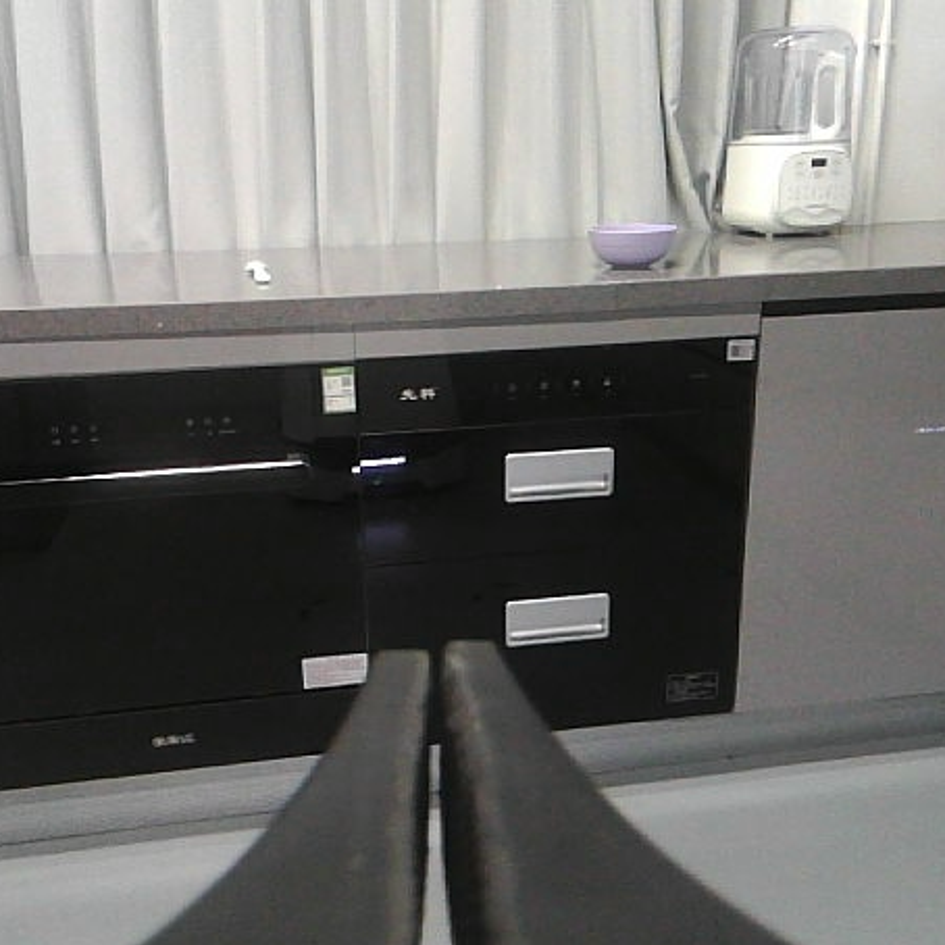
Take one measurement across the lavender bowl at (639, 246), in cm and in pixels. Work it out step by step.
Actual size ~ 11.0 cm
Endpoints: (594, 246), (671, 246)
Size in the image = 671 - 594 = 77 px
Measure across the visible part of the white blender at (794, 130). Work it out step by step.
Actual size ~ 22.7 cm
Endpoints: (729, 128), (851, 132)
Size in the image = sqrt((851 - 729)**2 + (132 - 128)**2) = 122 px
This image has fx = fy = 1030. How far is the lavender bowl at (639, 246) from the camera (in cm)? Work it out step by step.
Depth = focal length * actual size / size in the image = 1030 * 11.0 / 77 = 147.1 cm
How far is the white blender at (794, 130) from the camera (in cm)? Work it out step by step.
Depth = focal length * actual size / size in the image = 1030 * 22.7 / 122 = 191.6 cm
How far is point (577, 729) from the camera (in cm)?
164.4
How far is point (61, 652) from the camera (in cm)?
144.8
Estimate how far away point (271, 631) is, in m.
1.50
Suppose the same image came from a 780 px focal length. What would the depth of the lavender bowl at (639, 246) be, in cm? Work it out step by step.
Depth = focal length * actual size / size in the image = 780 * 11.0 / 77 = 111.4 cm
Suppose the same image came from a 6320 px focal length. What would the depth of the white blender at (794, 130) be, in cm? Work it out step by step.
Depth = focal length * actual size / size in the image = 6320 * 22.7 / 122 = 1175.9 cm
